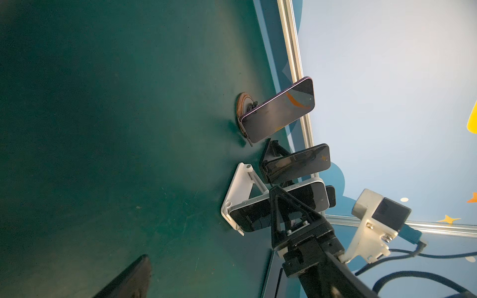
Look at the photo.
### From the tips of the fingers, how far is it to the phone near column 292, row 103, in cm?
Approx. 27.7 cm

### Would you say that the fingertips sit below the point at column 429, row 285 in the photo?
No

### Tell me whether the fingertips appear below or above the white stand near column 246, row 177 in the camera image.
Below

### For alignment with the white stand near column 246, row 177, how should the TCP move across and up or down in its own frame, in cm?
Right 2.0 cm and down 8.8 cm

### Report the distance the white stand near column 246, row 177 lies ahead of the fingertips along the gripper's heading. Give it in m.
Approx. 0.209 m

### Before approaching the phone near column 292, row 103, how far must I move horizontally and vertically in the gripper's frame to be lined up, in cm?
Right 10.5 cm and up 3.3 cm

